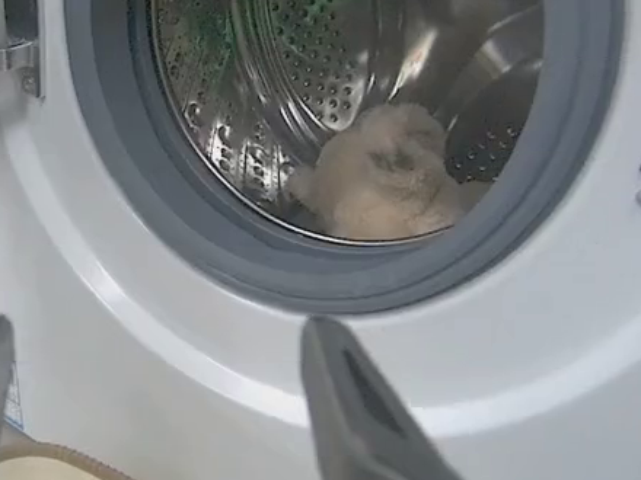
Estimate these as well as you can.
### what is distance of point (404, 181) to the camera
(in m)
Its depth is about 0.58 m.

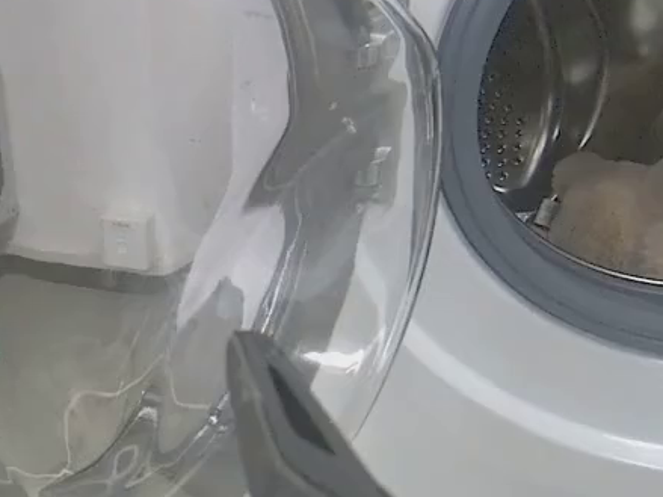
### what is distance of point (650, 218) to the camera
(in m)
Its depth is about 0.74 m.

